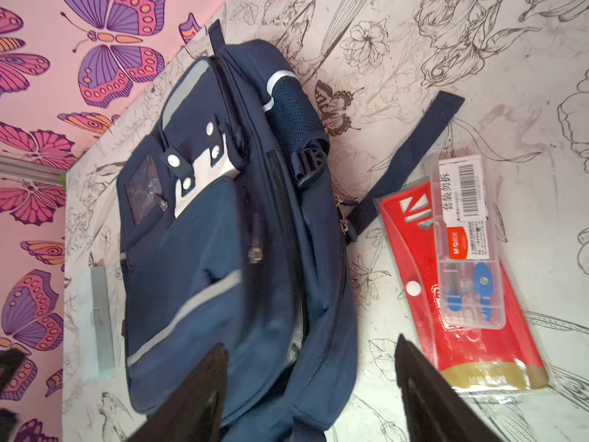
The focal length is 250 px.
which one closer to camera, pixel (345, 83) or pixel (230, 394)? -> pixel (230, 394)
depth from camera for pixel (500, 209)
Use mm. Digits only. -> 196
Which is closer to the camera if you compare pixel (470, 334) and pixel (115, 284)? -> pixel (470, 334)
